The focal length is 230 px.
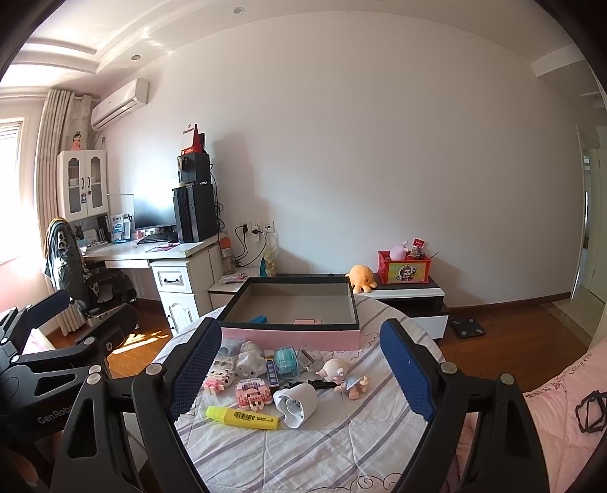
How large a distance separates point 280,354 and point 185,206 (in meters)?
1.269

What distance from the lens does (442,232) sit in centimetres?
146.4

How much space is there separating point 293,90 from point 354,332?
1644 mm

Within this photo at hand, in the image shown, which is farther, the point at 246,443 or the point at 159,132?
the point at 159,132

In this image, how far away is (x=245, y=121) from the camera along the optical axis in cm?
144.9

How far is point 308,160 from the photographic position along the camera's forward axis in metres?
1.476

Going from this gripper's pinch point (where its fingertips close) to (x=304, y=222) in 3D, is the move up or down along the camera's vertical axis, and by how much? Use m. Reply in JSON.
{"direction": "up", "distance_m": 0.295}

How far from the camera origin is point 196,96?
4.663ft

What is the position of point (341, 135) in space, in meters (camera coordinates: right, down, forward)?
(0.283, -0.836, 1.400)

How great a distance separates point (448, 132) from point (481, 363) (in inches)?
62.93

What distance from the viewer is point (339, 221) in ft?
5.107

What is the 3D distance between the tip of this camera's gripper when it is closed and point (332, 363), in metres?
0.230

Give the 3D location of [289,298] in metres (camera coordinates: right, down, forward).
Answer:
(-0.027, 0.104, 0.631)

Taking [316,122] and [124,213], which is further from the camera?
[124,213]

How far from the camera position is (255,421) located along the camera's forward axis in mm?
252

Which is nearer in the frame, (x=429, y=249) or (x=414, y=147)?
(x=414, y=147)

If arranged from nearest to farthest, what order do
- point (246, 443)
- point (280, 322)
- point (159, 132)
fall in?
1. point (246, 443)
2. point (280, 322)
3. point (159, 132)

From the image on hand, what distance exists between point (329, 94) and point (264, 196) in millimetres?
877

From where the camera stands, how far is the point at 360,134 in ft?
4.524

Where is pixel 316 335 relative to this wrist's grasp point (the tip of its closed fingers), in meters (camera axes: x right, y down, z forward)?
(0.029, 0.099, 0.279)

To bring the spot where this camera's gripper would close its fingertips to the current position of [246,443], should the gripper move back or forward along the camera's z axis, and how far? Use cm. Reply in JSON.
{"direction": "forward", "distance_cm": 9.6}

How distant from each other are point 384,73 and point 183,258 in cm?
185.5

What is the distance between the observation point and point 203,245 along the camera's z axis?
53.63 inches

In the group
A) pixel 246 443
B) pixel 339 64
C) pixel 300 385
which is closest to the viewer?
pixel 246 443

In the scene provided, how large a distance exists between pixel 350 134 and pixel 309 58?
27.80 inches

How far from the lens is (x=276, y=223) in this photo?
5.308 ft

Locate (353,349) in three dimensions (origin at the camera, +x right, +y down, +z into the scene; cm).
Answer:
(10.0, 16.8, 40.9)
